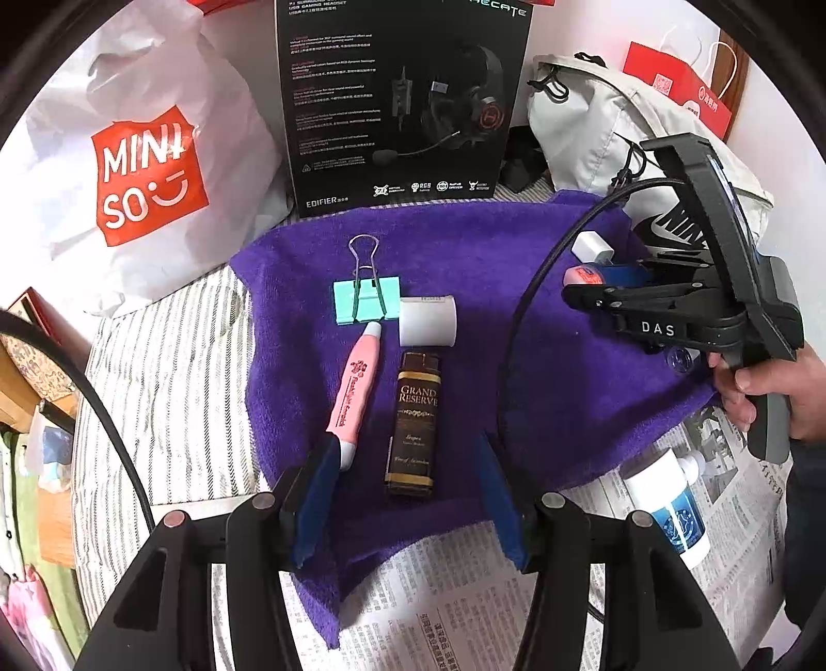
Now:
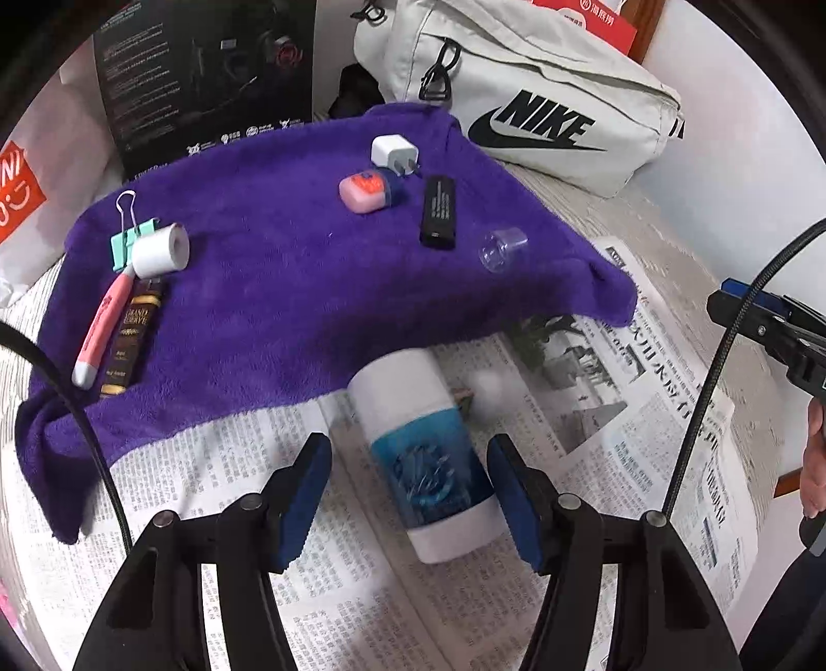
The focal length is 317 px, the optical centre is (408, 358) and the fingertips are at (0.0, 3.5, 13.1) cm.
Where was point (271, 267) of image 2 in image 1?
[537, 357]
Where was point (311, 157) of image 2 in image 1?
[523, 237]
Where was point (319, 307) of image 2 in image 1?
[597, 406]
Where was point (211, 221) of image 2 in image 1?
[451, 290]
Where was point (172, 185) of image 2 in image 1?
[389, 234]
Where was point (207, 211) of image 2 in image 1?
[438, 275]
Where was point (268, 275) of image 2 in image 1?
[542, 368]
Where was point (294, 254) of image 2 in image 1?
[552, 348]
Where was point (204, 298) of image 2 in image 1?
[485, 382]
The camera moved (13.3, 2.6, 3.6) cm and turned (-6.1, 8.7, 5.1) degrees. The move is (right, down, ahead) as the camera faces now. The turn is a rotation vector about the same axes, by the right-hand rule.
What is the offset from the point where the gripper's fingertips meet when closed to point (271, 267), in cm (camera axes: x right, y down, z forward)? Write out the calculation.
In image 1: (537, 357)
Lens distortion: too large to triangulate
Depth by eye ~ 16.5 cm
Right of the camera ~ -7.9 cm
Down from the camera ~ -5.3 cm
Offset = (right, down, depth) - fingertips = (-7.9, -5.3, 16.5) - (0.0, 3.5, 13.1) = (-7.9, -8.8, 3.4) cm
Would the fingertips close on that exact spot? no
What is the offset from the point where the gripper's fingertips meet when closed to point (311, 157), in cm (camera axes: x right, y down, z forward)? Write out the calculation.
In image 1: (523, 237)
Lens distortion: too large to triangulate
Depth by eye ~ 21.5 cm
Right of the camera ~ -8.0 cm
Down from the camera ~ -16.6 cm
Offset = (right, down, depth) - fingertips = (-8.0, -16.6, 21.5) - (0.0, 3.5, 13.1) = (-8.0, -20.1, 8.4) cm
Would the fingertips close on that exact spot? no
